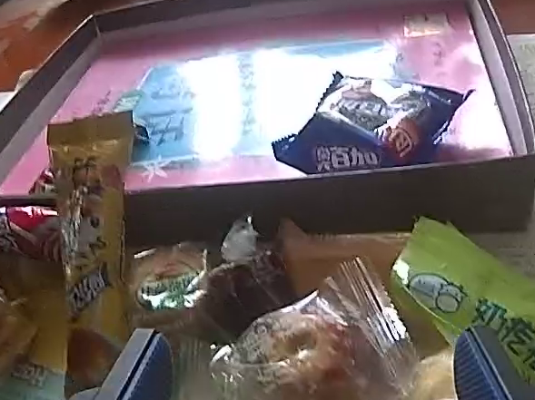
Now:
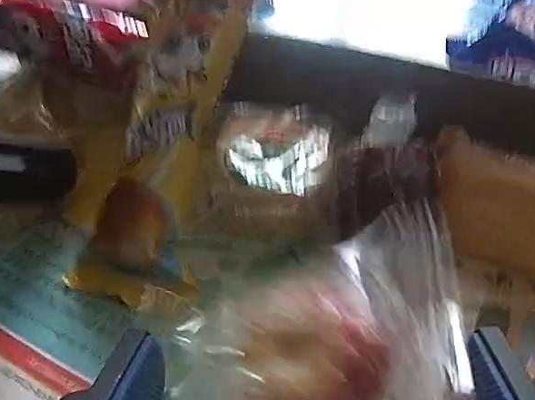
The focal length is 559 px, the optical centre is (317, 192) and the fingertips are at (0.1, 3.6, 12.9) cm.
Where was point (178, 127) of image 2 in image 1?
[98, 284]
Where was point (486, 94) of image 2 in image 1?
[309, 187]
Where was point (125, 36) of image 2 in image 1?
[39, 219]
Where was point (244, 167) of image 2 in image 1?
[151, 299]
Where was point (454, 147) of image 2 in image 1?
[286, 243]
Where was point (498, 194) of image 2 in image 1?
[323, 268]
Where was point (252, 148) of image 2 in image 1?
[154, 284]
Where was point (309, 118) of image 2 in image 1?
[190, 247]
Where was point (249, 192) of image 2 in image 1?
[158, 315]
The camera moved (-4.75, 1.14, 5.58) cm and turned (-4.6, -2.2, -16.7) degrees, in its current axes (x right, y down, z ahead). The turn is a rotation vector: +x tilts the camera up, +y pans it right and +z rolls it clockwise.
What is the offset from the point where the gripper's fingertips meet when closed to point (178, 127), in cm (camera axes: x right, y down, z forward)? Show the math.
In image 1: (98, 284)
Lens distortion: too large to triangulate
Estimated depth ~ 14.1 cm
Right of the camera = (x - centre x) * depth / focal length = (178 - 317) * 14.1 / 559 = -3.5 cm
Down from the camera = (y - centre y) * depth / focal length = (127 - 192) * 14.1 / 559 = -1.6 cm
Offset = (right, down, depth) - fingertips = (-3.5, -1.6, 14.1) - (0.1, 3.6, 12.9) = (-3.6, -5.2, 1.2) cm
Would closing now pinch that exact spot? no
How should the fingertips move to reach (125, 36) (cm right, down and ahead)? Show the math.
In image 1: (39, 219)
Lens distortion: too large to triangulate
Estimated depth ~ 17.2 cm
Right of the camera ~ -6.3 cm
Down from the camera ~ -5.2 cm
Offset = (right, down, depth) - fingertips = (-6.3, -5.2, 17.2) - (0.1, 3.6, 12.9) = (-6.4, -8.8, 4.3) cm
Would closing now pinch that exact spot? no
